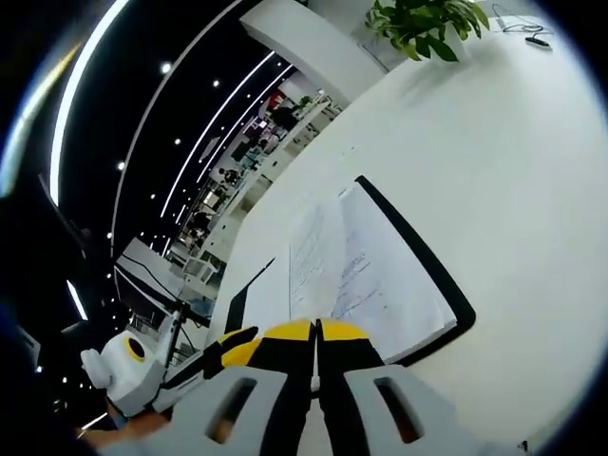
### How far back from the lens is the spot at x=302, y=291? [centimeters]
28.2 cm.

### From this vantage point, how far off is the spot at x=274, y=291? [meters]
0.356 m.

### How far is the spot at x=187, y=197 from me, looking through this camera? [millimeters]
5283 mm.

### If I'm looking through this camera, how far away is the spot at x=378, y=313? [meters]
0.168 m.

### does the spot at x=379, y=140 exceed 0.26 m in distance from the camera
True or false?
True.

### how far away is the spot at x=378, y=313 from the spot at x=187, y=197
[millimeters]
6529 mm.

